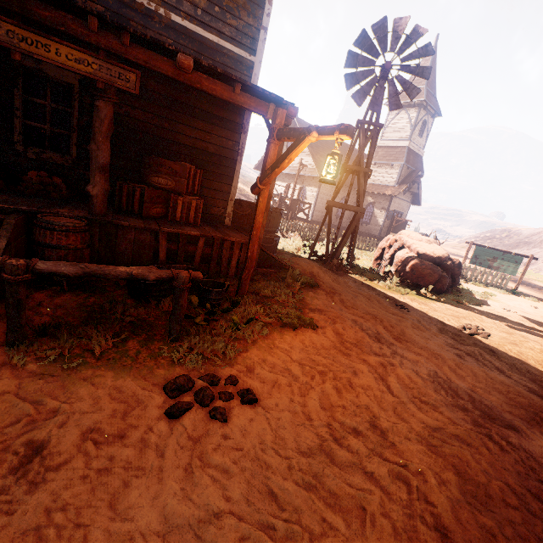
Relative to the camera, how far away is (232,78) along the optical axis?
14.9ft

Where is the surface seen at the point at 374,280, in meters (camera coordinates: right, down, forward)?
(3.74, 0.32, 9.84)

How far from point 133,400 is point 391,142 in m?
30.9

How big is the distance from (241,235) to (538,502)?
5817mm

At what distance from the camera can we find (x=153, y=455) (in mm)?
2018

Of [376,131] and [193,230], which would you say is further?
[376,131]

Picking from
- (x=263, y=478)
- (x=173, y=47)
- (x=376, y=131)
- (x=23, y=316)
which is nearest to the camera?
(x=263, y=478)

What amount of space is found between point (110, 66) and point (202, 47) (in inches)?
116

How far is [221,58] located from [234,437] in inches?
294

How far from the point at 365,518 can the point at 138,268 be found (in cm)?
306

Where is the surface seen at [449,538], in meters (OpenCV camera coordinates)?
(1.28, 1.92, 1.96)

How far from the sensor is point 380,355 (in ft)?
14.5

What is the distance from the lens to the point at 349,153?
9.99 m

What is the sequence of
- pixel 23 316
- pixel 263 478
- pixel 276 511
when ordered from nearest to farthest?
1. pixel 276 511
2. pixel 263 478
3. pixel 23 316

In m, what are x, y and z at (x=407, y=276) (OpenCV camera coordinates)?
(5.07, 0.17, 10.11)

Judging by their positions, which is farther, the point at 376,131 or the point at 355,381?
the point at 376,131

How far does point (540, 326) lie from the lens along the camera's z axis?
30.6ft

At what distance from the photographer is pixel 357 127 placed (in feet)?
33.6

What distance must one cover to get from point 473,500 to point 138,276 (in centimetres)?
377

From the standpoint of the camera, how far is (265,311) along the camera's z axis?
502 cm

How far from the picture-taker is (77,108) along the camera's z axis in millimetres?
5379

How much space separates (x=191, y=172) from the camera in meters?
5.71

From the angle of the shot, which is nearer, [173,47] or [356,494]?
[356,494]
